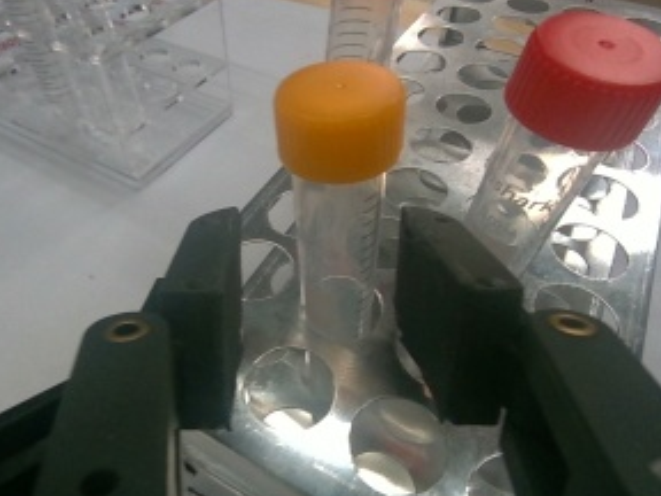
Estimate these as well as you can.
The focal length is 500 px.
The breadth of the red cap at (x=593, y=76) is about 20mm.
